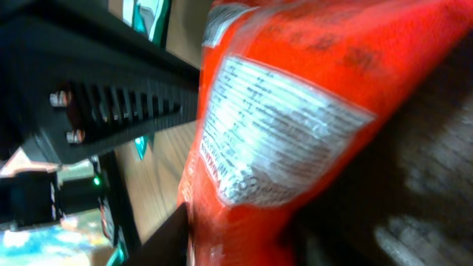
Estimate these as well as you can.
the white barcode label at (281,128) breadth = 1.6 inches
